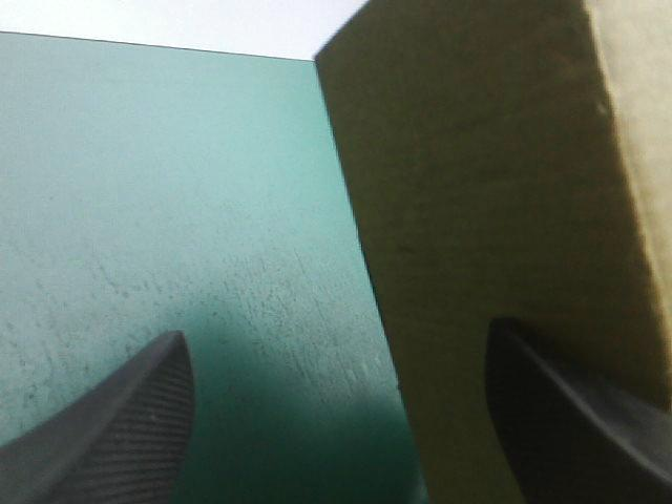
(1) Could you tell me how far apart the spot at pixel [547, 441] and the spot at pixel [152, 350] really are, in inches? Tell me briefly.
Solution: About 3.0 in apart.
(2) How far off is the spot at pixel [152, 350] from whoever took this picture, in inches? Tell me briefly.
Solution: Somewhere near 4.1 in.
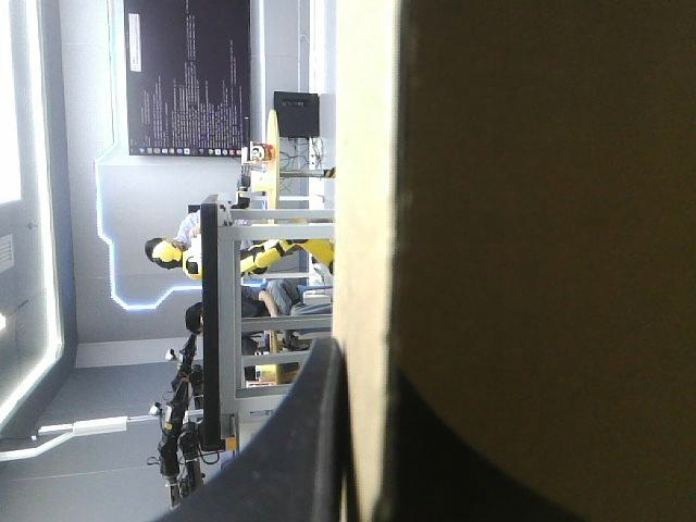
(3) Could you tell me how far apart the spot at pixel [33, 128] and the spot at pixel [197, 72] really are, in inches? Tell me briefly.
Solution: About 77.8 in apart.
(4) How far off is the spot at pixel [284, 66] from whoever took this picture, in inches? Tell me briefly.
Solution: Somewhere near 276.4 in.
